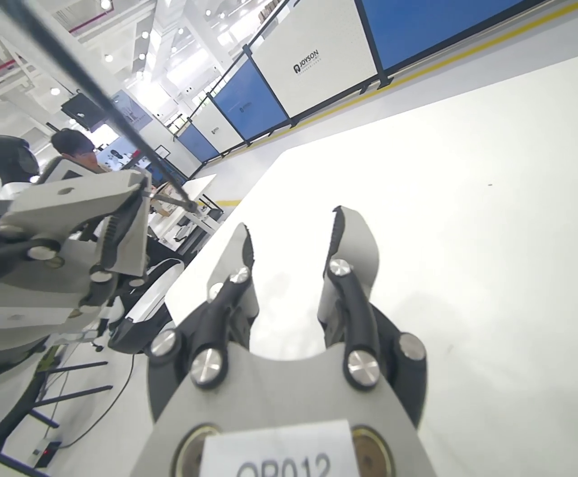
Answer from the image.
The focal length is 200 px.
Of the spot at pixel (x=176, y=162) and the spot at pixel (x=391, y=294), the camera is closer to the spot at pixel (x=391, y=294).
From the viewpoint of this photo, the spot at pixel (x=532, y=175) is 20.7 cm away.
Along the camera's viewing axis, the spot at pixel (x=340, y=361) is 6.0 cm out.
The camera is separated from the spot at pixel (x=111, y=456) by 115.6 cm.
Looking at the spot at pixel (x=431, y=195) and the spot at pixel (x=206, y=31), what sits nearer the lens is the spot at pixel (x=431, y=195).
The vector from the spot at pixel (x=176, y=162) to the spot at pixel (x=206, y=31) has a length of 268.7 cm.
